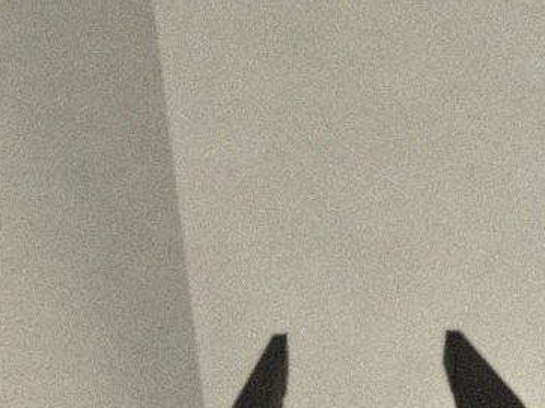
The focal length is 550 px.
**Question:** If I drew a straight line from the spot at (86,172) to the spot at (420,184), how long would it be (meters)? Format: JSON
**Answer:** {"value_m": 0.937}

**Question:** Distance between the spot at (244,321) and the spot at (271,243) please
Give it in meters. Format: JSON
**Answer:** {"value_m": 0.049}

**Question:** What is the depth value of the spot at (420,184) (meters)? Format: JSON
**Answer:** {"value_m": 0.251}

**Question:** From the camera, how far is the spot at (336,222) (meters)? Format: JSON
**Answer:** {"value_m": 0.262}

